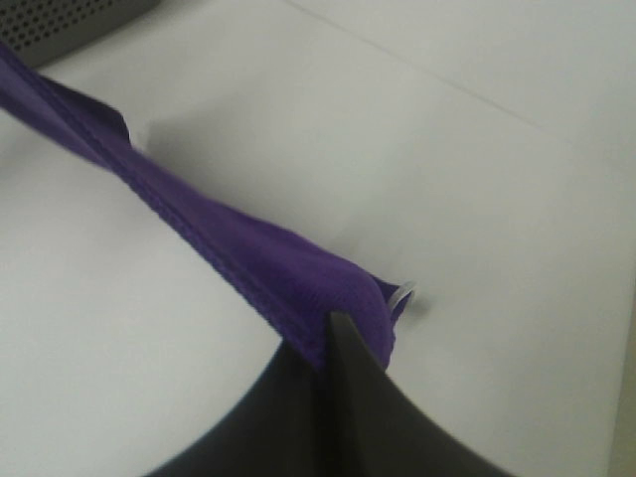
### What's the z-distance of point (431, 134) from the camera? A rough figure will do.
Around 46 cm.

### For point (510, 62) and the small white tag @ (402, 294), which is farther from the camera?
Point (510, 62), I'd say.

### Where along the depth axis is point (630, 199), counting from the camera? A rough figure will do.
The depth is 43 cm.

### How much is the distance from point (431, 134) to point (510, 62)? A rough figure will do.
I get 11 cm.

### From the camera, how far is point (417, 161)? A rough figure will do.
Its depth is about 45 cm.

